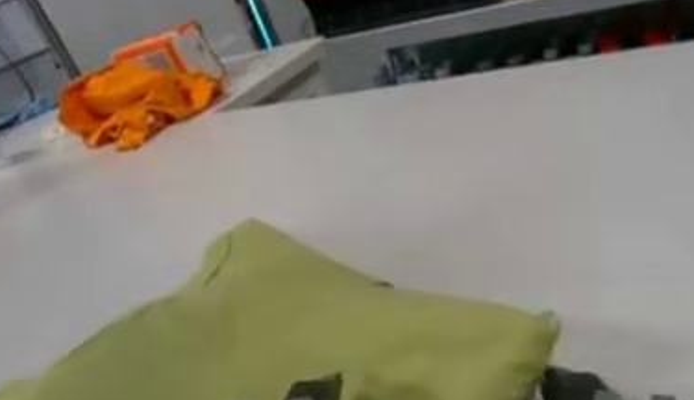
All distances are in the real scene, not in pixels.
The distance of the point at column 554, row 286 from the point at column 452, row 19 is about 89.8 cm.
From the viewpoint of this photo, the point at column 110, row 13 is 264.6 cm away.
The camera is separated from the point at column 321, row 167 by 52.4 cm.
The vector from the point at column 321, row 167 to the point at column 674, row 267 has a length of 31.8 cm.
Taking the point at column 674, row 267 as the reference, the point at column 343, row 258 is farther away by 12.4 cm.
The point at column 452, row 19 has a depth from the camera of 110.0 cm.
